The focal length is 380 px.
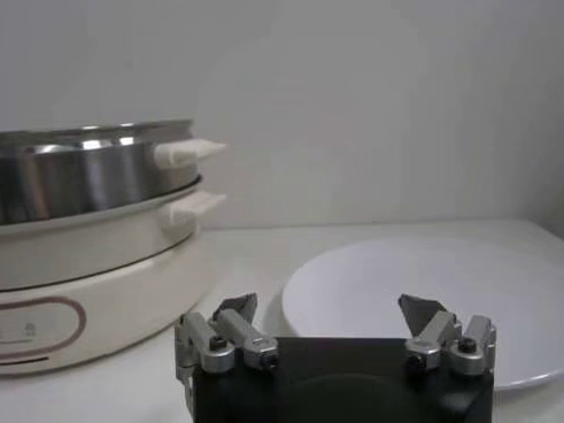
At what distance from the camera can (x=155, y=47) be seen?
70.4 cm

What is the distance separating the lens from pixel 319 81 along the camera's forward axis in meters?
0.666

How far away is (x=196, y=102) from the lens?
0.718 metres

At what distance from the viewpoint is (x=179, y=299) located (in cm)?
42.4

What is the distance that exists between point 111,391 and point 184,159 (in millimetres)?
219

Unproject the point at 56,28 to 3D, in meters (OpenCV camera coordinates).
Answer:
(-0.412, -0.337, 0.724)

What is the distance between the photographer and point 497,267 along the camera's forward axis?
461 mm

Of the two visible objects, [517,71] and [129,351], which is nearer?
[129,351]

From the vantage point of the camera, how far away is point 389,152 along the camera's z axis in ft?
2.229

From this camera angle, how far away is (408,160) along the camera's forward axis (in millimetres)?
678

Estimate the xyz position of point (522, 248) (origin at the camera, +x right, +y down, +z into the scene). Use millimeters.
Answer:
(369, 57, 547)

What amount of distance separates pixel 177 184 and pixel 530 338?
376mm

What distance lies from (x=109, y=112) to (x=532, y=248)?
783 millimetres

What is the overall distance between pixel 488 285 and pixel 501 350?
0.419 ft

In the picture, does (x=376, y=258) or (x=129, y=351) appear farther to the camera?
(x=376, y=258)

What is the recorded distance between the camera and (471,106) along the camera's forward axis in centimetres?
63.4

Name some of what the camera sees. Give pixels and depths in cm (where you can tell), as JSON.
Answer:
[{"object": "plate", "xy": [446, 301]}, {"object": "steel steamer", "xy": [55, 172], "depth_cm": 32.5}]

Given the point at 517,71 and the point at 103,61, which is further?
the point at 103,61
